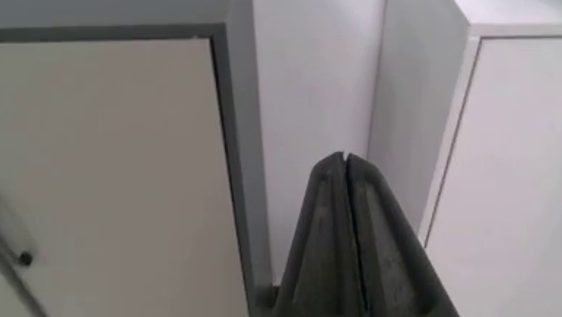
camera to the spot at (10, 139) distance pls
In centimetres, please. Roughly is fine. Approx. 38 cm
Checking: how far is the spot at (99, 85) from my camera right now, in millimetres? Approx. 346 mm
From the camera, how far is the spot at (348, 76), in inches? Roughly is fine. Approx. 24 in
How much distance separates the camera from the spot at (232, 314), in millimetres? Approx. 539 mm
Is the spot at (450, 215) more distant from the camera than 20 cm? Yes
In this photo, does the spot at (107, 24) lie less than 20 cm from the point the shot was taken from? No
